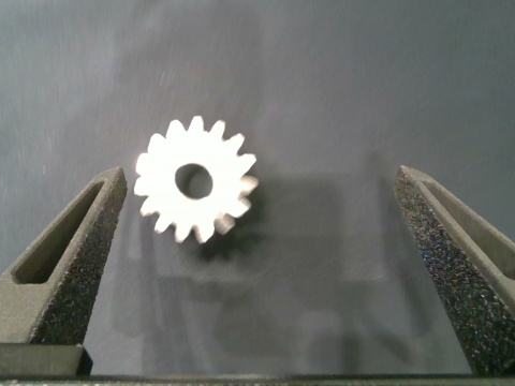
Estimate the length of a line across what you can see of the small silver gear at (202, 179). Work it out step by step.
True span ~ 4.1 cm
Edge pixels: (140, 176), (257, 182)
Span in the image = sqrt((257 - 140)**2 + (182 - 176)**2) = 117 px
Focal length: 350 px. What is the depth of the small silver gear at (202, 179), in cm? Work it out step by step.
Distance = focal length * true span / span in the image = 350 * 4.1 / 117 = 12.3 cm
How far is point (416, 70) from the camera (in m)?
0.148
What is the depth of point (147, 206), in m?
0.121
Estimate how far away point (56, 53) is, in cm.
15.3
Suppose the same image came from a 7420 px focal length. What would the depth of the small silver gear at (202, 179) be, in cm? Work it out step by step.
Distance = focal length * true span / span in the image = 7420 * 4.1 / 117 = 260.0 cm
